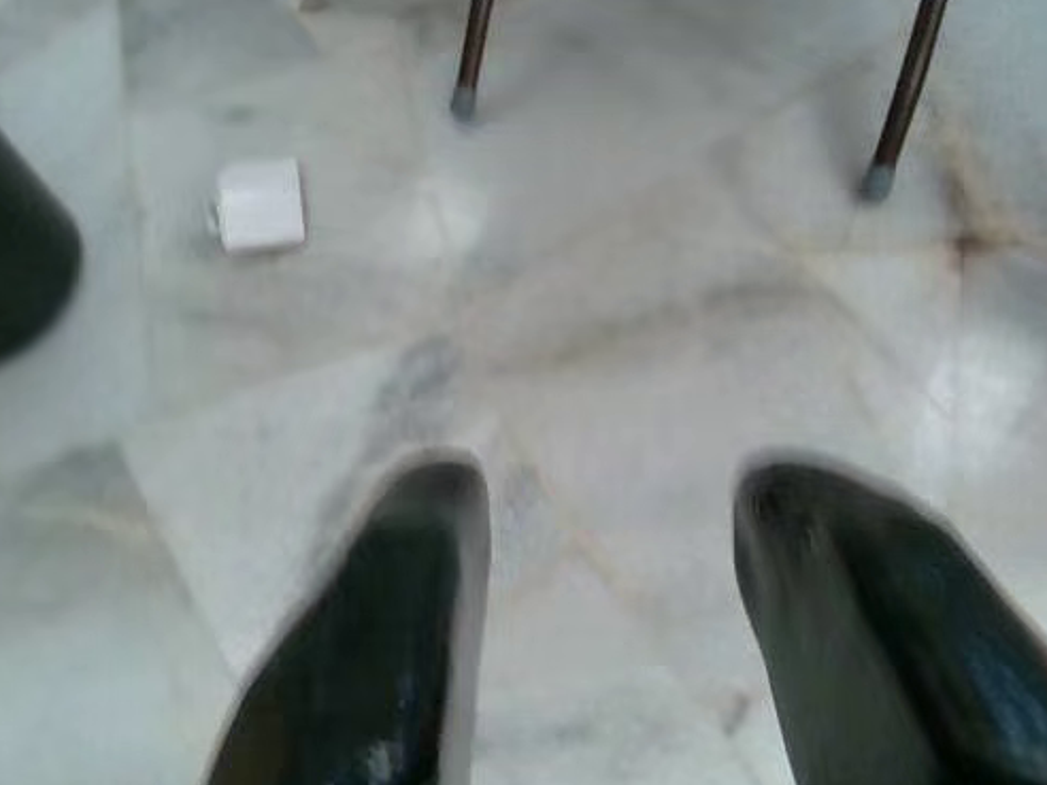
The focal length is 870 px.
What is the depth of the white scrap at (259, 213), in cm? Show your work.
Physical size ≈ 9.2 cm
Edges: (255, 158), (263, 249)
Apparent size = √((263 − 255)² + (249 − 158)²) = 91 px
Distance from the camera = focal length × physical size / apparent size = 870 × 9.2 / 91 = 88.0 cm
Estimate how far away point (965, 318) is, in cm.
73.5
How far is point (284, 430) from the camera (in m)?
0.794
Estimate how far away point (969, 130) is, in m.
0.799
